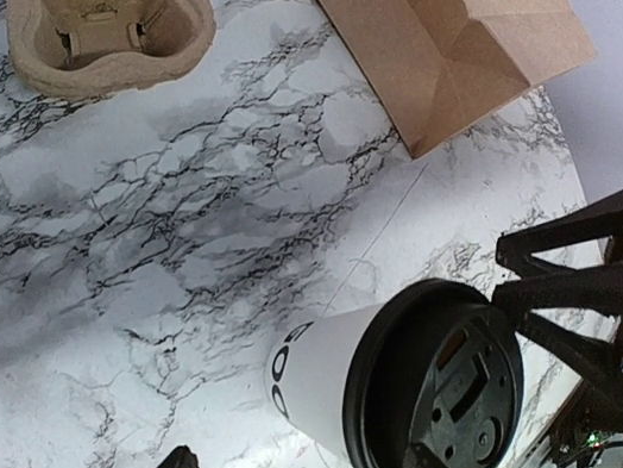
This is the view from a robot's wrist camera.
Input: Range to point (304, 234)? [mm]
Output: Around 249 mm.
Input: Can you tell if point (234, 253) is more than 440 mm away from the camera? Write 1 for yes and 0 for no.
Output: 0
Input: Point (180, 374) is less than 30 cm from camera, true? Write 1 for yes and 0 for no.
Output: 1
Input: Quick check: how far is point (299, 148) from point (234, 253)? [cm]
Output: roughly 8.4 cm
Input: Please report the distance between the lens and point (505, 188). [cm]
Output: Looks like 37.4 cm.
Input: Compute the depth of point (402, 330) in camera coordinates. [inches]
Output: Estimated at 5.2 in.
